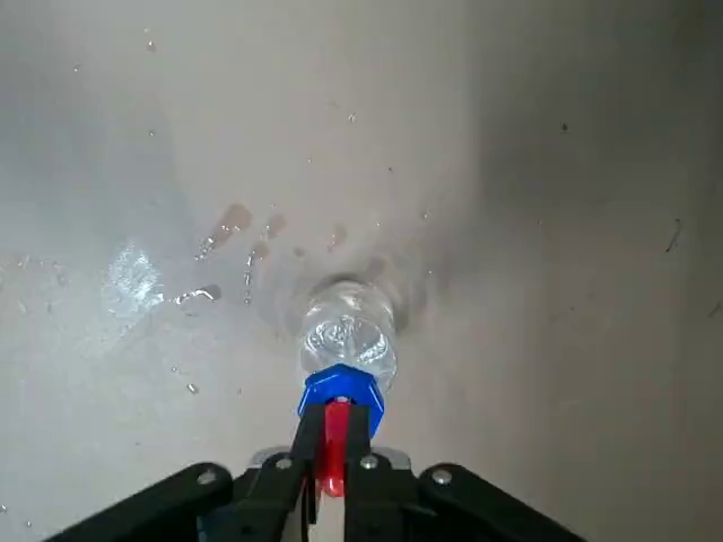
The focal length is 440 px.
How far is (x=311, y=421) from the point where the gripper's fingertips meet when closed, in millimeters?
25

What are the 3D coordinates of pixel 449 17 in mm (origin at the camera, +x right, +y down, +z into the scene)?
(47, -140, 238)

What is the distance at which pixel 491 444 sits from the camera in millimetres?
306

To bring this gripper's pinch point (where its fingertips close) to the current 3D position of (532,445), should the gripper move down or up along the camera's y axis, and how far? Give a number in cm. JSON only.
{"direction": "down", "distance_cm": 6.7}

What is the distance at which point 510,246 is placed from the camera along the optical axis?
269 mm

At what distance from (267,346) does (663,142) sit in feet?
0.89

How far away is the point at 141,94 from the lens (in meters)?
0.25

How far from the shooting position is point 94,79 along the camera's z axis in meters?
0.25

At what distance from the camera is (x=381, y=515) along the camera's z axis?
81mm

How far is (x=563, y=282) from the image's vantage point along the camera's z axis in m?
0.28

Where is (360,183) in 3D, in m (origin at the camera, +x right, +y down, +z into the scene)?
(-0.001, -0.053, 0.261)

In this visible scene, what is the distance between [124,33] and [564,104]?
9.89 inches

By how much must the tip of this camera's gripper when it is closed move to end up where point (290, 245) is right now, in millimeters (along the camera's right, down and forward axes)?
(-36, -72, 117)

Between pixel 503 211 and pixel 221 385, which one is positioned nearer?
pixel 503 211

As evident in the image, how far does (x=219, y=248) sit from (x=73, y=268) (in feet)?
0.32

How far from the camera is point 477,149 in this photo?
0.26 metres

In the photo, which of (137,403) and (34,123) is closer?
(34,123)

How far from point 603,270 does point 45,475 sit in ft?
1.37

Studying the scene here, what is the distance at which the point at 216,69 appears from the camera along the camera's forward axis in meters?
0.25

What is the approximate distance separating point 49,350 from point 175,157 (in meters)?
0.16

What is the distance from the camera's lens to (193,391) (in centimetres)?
30.0

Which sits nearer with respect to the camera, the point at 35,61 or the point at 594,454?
the point at 35,61

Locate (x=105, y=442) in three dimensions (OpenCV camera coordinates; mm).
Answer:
(-185, 122, 313)

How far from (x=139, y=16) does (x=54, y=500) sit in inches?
13.51

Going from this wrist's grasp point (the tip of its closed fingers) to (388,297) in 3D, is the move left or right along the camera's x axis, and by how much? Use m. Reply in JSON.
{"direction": "right", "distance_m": 0.024}
